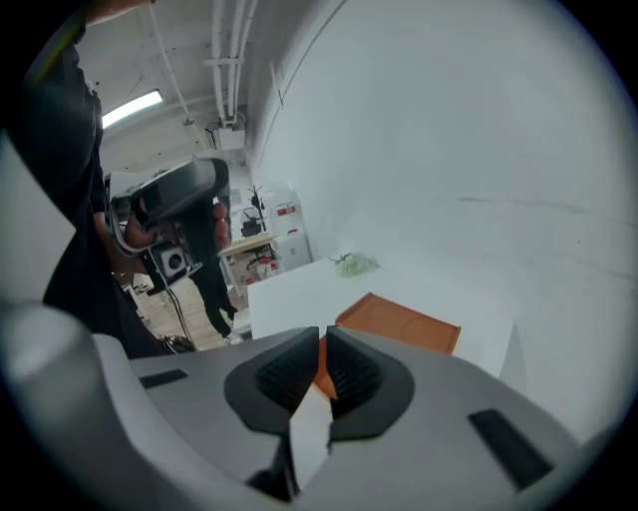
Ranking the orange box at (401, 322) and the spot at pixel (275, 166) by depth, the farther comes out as the spot at pixel (275, 166).
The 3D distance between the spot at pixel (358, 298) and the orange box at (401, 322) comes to 22.4 cm.
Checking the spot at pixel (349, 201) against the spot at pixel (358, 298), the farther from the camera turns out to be the spot at pixel (349, 201).
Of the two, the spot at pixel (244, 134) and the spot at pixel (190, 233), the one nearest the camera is the spot at pixel (190, 233).
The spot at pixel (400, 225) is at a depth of 53.2 cm.
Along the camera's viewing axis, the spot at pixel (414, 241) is 49.9 cm out.
